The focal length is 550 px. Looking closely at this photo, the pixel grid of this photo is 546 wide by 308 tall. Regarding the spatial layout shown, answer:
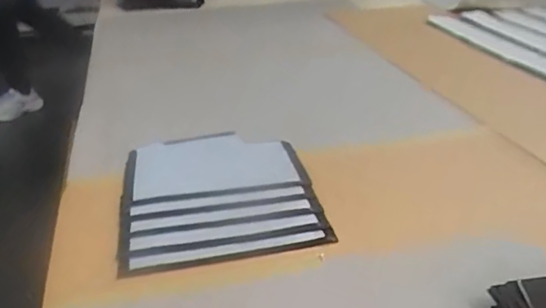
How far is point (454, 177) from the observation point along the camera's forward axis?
0.715 m

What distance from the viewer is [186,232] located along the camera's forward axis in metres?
0.452

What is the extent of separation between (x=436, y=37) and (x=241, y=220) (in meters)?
0.610

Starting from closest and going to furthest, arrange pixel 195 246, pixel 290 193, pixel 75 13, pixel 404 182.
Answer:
pixel 195 246 < pixel 290 193 < pixel 404 182 < pixel 75 13

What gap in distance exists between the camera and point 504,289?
1.175 feet

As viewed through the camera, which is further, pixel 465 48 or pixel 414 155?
pixel 465 48

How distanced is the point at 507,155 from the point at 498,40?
30.0 centimetres

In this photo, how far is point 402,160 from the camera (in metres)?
0.768

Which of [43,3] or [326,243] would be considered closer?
[326,243]

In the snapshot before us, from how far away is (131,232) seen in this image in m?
0.449

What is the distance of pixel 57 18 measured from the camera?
7.264ft

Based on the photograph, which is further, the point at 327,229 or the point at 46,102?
the point at 46,102

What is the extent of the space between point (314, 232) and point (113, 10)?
91.4 centimetres

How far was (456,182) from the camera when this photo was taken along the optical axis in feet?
2.353

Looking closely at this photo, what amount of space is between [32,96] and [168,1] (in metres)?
1.385

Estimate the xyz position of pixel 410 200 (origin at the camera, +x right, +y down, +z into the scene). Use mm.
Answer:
(206, 70, 823)

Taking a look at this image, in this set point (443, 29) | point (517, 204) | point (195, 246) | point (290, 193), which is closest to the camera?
point (195, 246)

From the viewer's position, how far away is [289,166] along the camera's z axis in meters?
0.567

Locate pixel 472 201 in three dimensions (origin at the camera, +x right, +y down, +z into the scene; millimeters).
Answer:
(261, 62, 720)

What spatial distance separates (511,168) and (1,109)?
2.334 m

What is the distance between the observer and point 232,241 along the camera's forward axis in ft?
1.435

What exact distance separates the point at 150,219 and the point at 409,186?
472mm

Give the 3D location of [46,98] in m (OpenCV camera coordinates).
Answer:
(-0.928, -0.226, 2.253)
